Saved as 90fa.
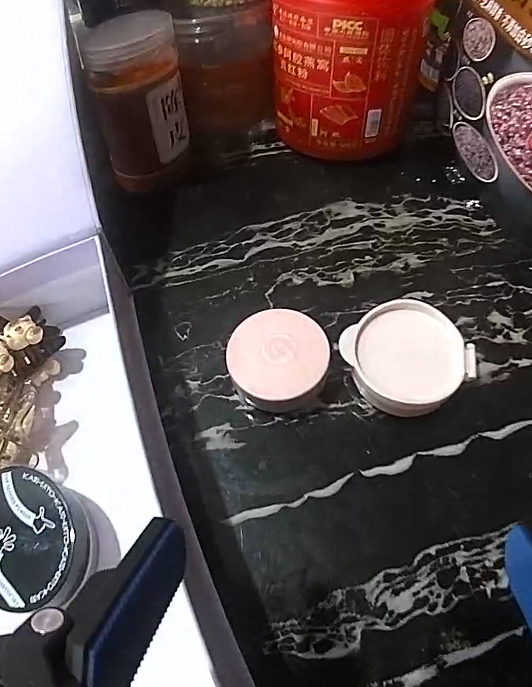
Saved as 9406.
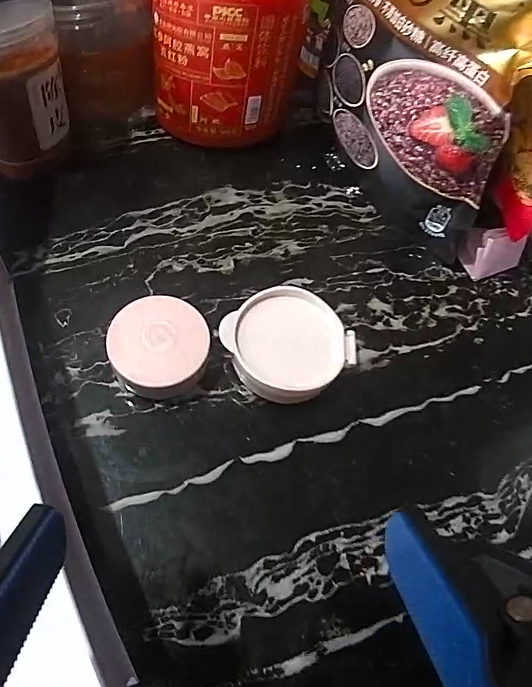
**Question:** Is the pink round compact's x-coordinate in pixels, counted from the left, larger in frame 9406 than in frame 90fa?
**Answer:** no

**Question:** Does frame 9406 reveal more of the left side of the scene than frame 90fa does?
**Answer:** no

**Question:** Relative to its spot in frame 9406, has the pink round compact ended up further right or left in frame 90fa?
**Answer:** right

